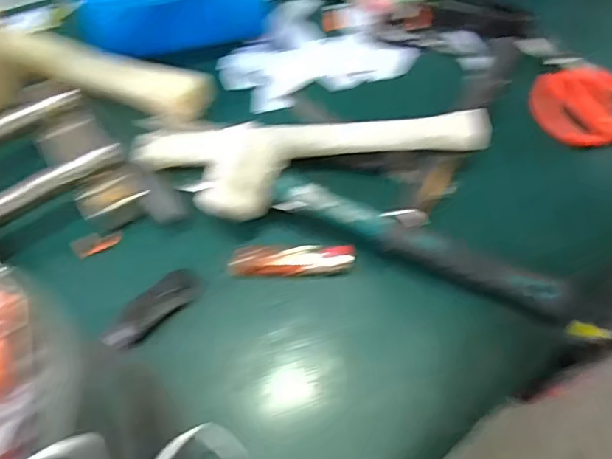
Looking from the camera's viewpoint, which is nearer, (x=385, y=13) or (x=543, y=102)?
(x=543, y=102)

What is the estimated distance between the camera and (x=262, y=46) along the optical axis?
0.566 metres

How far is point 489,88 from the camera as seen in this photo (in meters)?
0.481

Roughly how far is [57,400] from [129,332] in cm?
15.0

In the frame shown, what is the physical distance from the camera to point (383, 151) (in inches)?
17.57

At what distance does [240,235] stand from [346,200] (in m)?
0.097

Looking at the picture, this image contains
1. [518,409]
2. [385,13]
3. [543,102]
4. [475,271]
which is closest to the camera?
[475,271]

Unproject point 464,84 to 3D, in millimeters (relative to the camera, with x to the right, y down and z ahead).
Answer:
(154, -141, 488)

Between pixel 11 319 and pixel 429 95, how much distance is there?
0.407 metres

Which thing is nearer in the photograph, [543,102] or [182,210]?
[182,210]

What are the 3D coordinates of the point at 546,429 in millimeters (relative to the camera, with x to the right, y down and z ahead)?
(462, 385, 967)

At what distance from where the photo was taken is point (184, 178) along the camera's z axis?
0.441 metres

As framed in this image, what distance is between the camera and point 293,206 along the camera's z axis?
0.410 meters

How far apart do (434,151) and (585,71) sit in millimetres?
199

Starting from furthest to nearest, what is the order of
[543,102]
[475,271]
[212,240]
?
[543,102]
[212,240]
[475,271]

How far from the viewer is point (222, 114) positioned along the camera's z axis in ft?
1.683

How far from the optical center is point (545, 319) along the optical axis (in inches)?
14.45

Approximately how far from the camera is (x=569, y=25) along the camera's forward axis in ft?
2.149

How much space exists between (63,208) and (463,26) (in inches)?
17.72

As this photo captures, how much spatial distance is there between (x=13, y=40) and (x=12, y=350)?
16.02 inches

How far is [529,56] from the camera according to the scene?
516mm

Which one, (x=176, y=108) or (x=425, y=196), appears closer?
(x=425, y=196)

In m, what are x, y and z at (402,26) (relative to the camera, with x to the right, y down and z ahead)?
(0.108, -0.228, 0.565)
